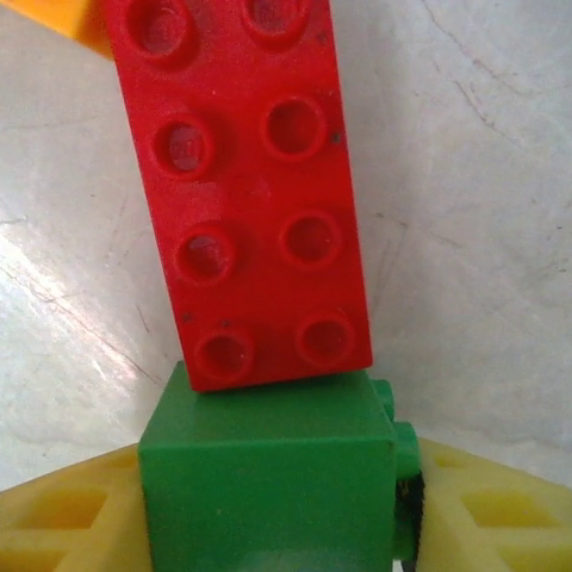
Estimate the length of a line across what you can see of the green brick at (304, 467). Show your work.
Actual span ~ 4.4 cm
Opposite edges: (141, 467), (416, 467)
Apparent span = 416 - 141 = 275 px
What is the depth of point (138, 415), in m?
0.10
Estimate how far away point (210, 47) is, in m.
0.06
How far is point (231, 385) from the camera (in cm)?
7.8
